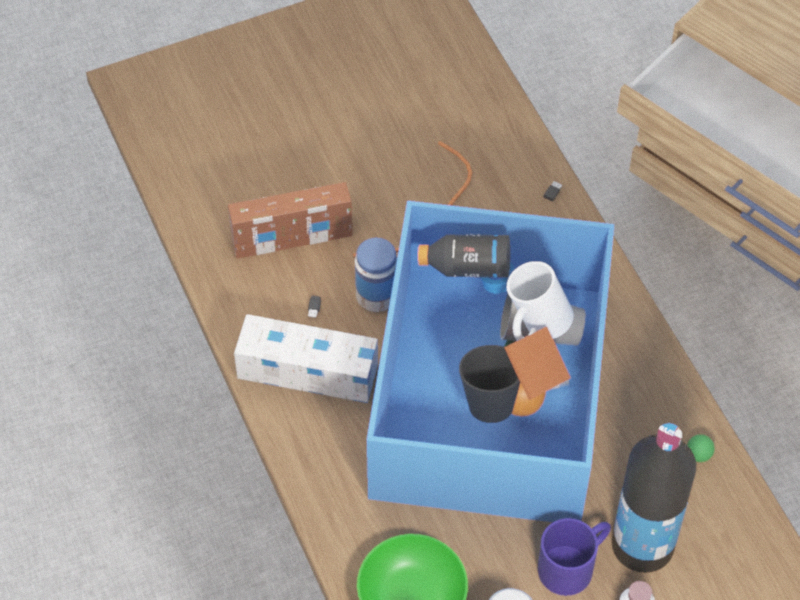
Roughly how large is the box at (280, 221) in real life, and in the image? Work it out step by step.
Actual size: about 18.3 cm
Endpoints: (231, 231), (351, 208)
Size in the image = sqrt((351 - 231)^2 + (231 - 208)^2) = 122 px
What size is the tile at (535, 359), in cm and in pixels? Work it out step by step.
Actual size: about 7.9 cm
Endpoints: (525, 337), (549, 388)
Size in the image = sqrt((549 - 525)^2 + (388 - 337)^2) = 56 px
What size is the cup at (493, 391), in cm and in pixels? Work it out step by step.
Actual size: about 10.7 cm
Endpoints: (481, 346), (501, 420)
Size in the image = sqrt((501 - 481)^2 + (420 - 346)^2) = 77 px
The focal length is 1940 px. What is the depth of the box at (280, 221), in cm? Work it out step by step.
Depth = focal length * actual size / size in the image = 1940 * 18.3 / 122 = 291.0 cm
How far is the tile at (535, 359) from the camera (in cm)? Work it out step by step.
Depth = focal length * actual size / size in the image = 1940 * 7.9 / 56 = 273.7 cm
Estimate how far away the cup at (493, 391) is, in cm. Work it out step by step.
Depth = focal length * actual size / size in the image = 1940 * 10.7 / 77 = 269.6 cm
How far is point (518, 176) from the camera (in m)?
3.042
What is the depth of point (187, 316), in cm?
368.0
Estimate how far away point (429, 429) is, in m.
2.788
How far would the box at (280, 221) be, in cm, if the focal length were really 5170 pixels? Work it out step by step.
Depth = focal length * actual size / size in the image = 5170 * 18.3 / 122 = 775.5 cm
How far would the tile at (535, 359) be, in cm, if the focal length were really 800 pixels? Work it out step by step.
Depth = focal length * actual size / size in the image = 800 * 7.9 / 56 = 112.9 cm
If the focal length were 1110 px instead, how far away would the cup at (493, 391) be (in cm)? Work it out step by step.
Depth = focal length * actual size / size in the image = 1110 * 10.7 / 77 = 154.2 cm
